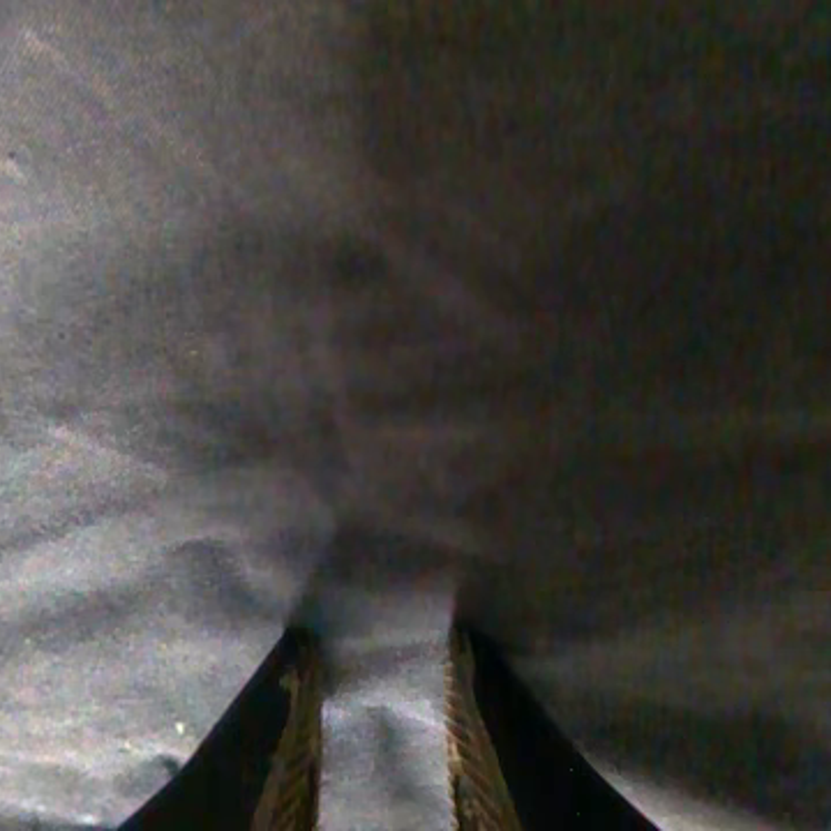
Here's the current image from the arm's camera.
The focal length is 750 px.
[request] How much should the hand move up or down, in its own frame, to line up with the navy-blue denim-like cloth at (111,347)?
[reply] 42 mm up
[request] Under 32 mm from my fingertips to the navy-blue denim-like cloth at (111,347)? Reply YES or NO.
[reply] NO
